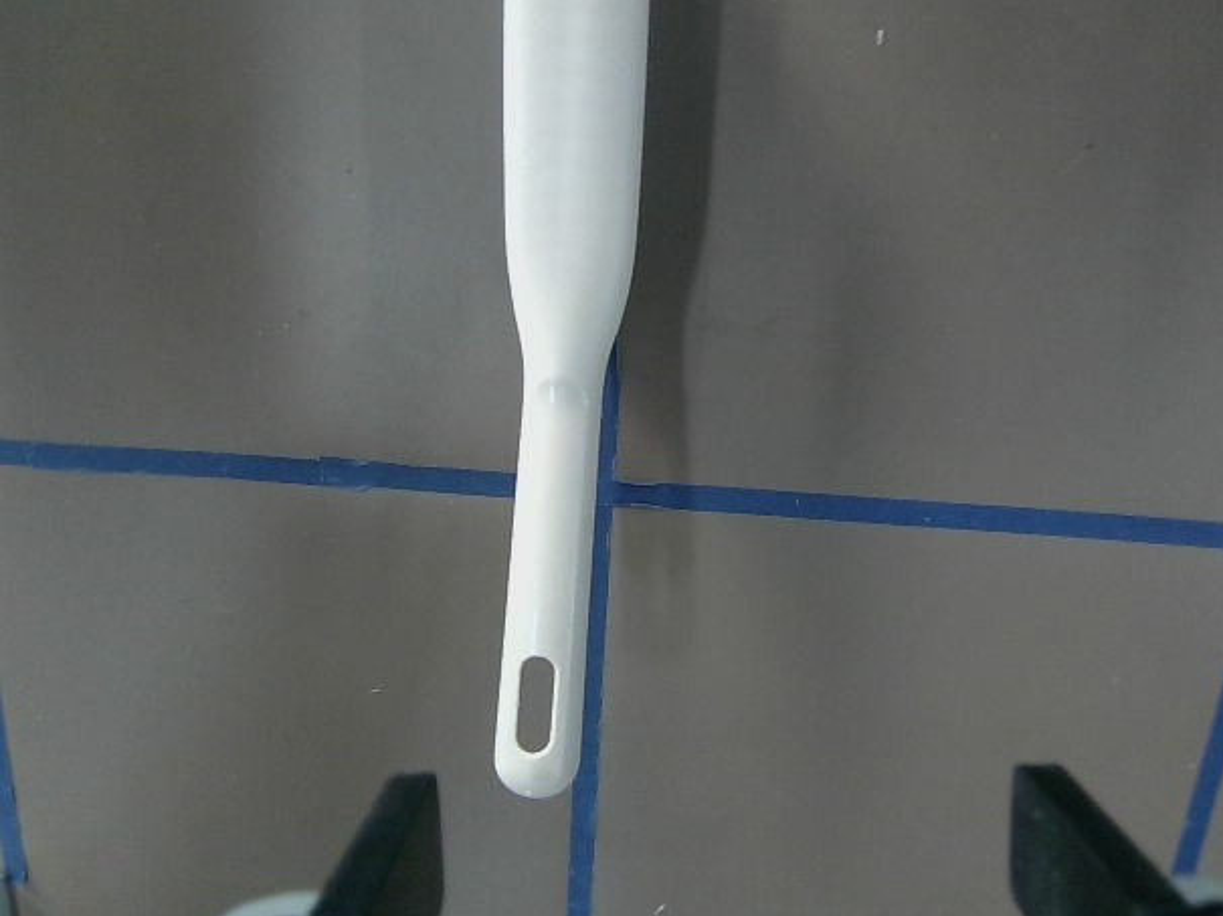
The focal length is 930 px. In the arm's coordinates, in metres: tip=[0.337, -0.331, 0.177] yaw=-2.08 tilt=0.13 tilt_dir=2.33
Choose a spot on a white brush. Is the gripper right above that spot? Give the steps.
White brush: pixel (577, 269)
Going straight down, the gripper lands at: (706, 499)
Offset right in the picture ≈ -0.037 m
Offset up in the picture ≈ 0.085 m
Picture right, in the arm's axes = (cos(yaw), sin(yaw)) = (cos(-2.08), sin(-2.08)) = (-0.487, -0.873)
Picture up, in the arm's axes = (-sin(yaw), cos(yaw)) = (0.873, -0.487)
Move = offset right · picture right + offset up · picture up = -0.037 · (-0.487, -0.873) + 0.085 · (0.873, -0.487) = (0.092, -0.009) m
Goal = tip + move = (0.337, -0.331) + (0.092, -0.009) = (0.429, -0.340) m
Distance to move = √(0.092² + (-0.009)²) = 0.092 m
Lined up (within 0.02 m)? 0.092 ≥ 0.02, so no
